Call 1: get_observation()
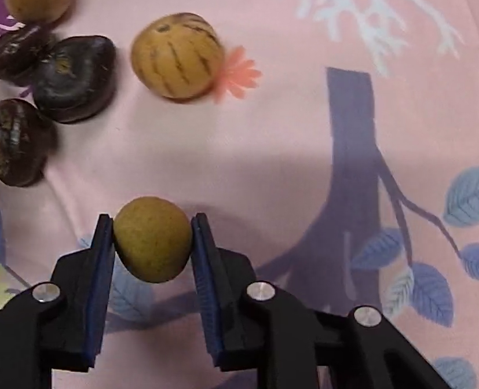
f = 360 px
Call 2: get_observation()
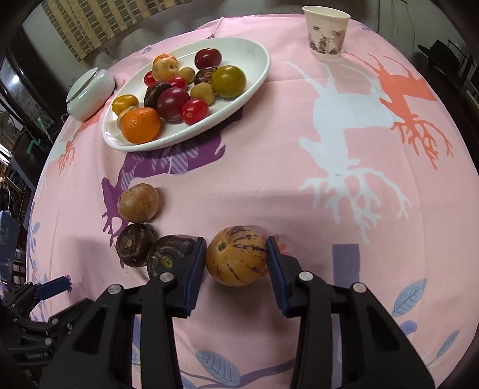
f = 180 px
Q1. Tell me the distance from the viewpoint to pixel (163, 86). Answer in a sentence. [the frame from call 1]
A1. The range from the camera to pixel (163, 86) is 14.8 cm.

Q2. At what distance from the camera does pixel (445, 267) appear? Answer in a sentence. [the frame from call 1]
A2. The picture puts pixel (445, 267) at a depth of 14.8 cm.

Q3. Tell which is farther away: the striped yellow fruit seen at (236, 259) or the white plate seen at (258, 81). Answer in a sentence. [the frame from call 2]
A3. Comparing how far the striped yellow fruit seen at (236, 259) and the white plate seen at (258, 81) are from the camera, the farther is the white plate.

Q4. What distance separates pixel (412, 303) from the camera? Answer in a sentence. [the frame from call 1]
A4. Relative to the camera, pixel (412, 303) sits at a depth of 14.6 cm.

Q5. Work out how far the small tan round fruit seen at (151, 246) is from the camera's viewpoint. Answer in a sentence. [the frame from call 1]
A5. Seen from the camera, the small tan round fruit seen at (151, 246) lies at a depth of 10.8 cm.

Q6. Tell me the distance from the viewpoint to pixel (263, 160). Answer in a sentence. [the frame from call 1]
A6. From the look of it, pixel (263, 160) is 16.1 cm from the camera.

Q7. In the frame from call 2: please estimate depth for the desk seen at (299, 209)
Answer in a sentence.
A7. The z-distance from the camera to the desk seen at (299, 209) is 14.2 cm.

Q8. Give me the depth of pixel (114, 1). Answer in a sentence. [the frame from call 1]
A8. The depth of pixel (114, 1) is 18.1 cm.

